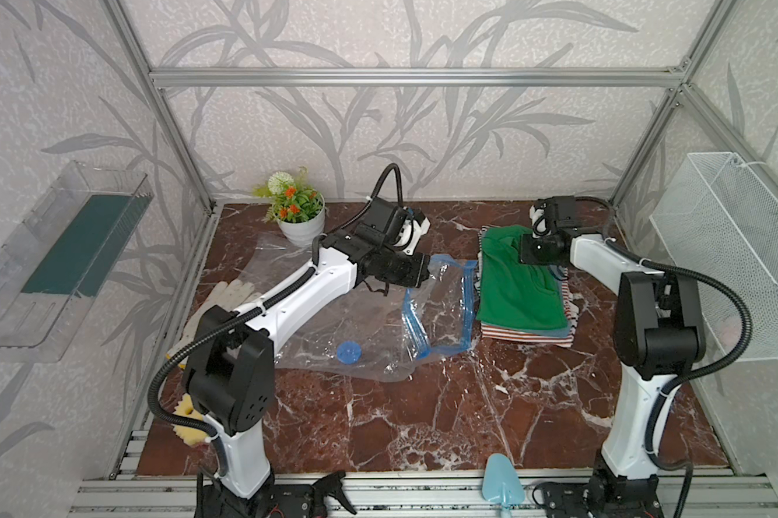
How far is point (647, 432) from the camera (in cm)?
60.9
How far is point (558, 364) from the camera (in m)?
0.93
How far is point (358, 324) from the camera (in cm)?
99.0
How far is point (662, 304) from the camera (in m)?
0.60
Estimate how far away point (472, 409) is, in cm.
86.5
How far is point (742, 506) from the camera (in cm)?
76.5
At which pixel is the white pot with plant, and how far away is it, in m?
(298, 211), 1.012 m
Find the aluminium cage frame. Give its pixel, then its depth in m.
(729, 514), 0.753 m
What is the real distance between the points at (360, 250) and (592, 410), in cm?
60.2
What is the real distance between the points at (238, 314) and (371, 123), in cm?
70.6
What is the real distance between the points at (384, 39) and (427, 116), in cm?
22.0
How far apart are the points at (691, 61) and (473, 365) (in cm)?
80.7
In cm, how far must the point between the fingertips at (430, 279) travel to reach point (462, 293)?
13.6
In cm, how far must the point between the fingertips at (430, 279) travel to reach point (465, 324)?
16.8
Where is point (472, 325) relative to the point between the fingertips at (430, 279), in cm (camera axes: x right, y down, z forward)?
10.0, 10.9, 8.3
